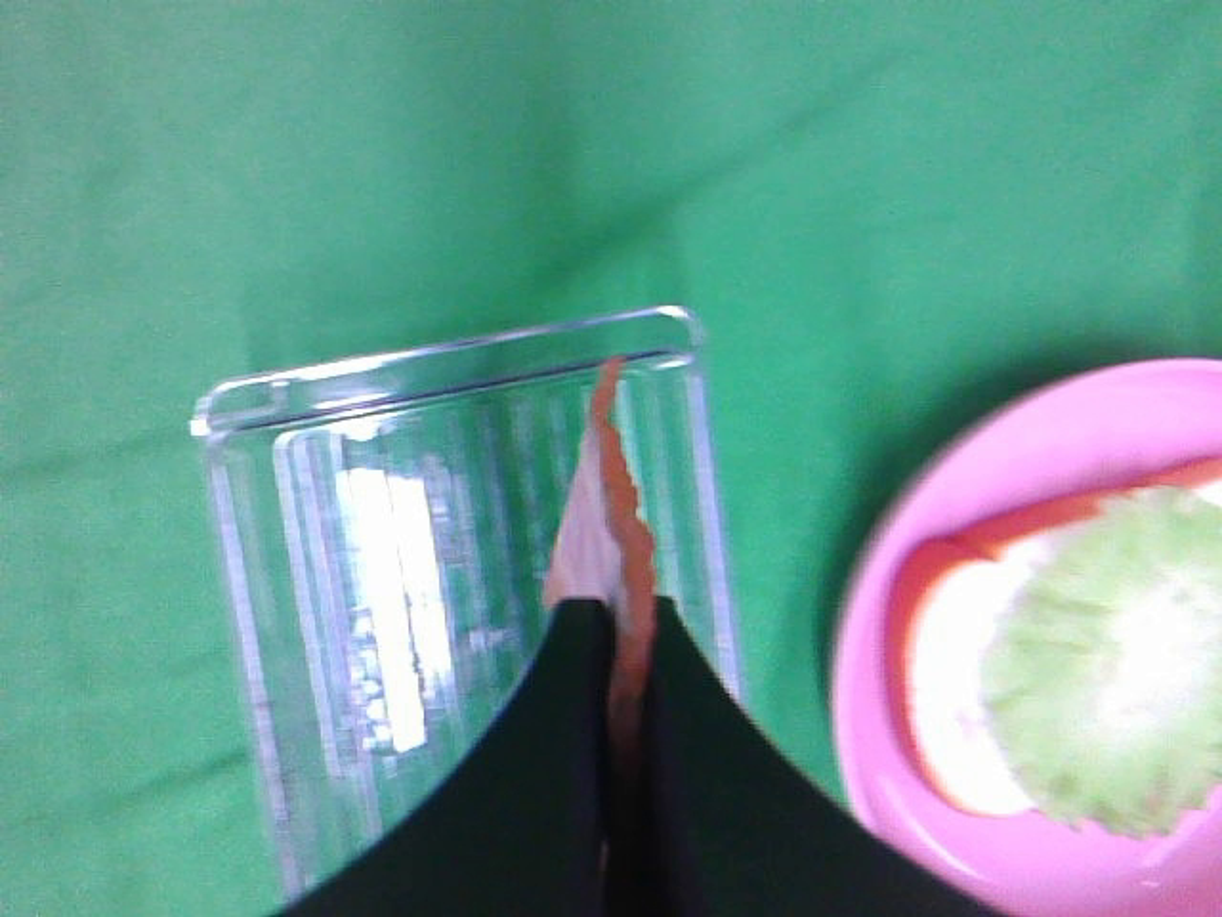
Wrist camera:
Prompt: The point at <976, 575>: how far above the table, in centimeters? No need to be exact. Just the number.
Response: 2

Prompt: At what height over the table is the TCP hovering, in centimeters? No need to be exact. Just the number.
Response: 18

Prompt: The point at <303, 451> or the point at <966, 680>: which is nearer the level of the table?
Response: point at <303, 451>

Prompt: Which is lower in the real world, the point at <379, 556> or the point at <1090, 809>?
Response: point at <379, 556>

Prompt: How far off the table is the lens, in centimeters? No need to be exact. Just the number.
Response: 30

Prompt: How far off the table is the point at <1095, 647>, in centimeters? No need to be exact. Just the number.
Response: 3

